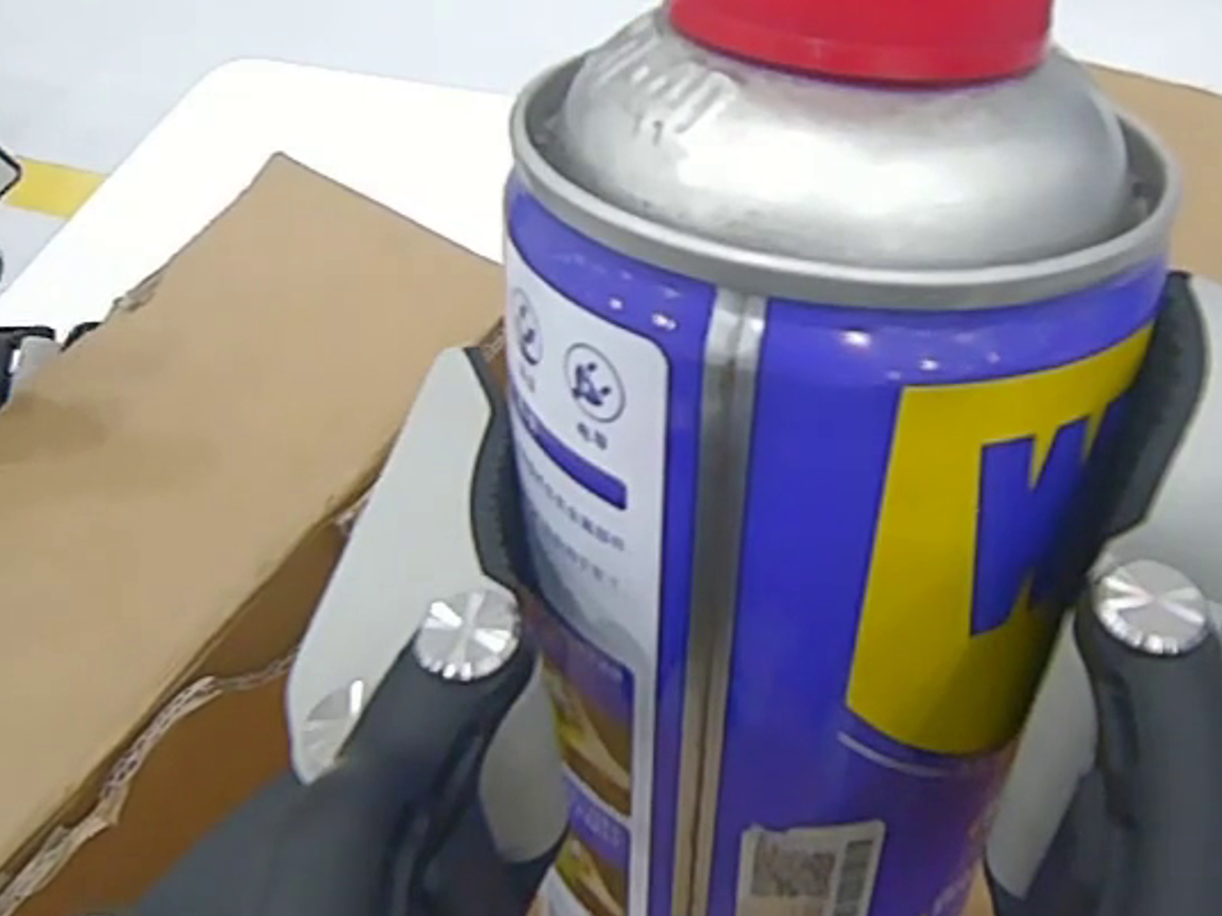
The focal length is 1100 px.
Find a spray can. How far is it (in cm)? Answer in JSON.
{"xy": [834, 254], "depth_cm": 8.3}
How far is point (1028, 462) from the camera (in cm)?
9.1
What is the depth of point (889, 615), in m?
0.094
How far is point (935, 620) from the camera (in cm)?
9.5
